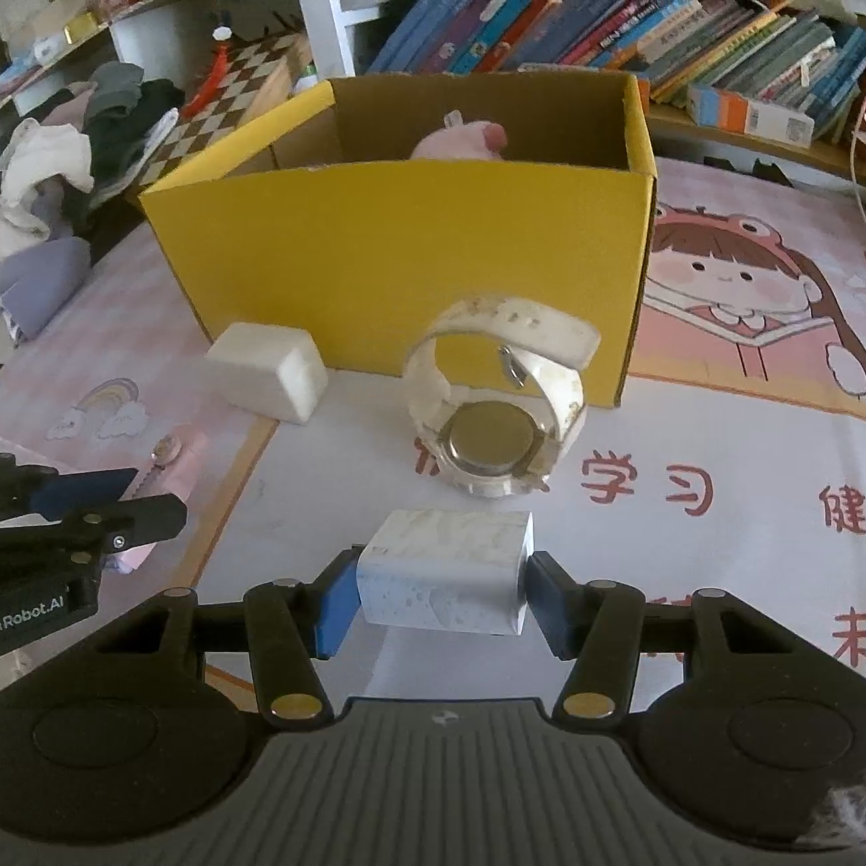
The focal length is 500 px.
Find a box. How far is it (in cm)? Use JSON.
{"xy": [406, 247], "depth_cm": 18.7}
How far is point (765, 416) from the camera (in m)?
0.216
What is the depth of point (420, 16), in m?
0.437
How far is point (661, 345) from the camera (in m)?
0.253
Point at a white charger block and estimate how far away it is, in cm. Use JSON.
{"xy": [445, 573], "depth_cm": 13.4}
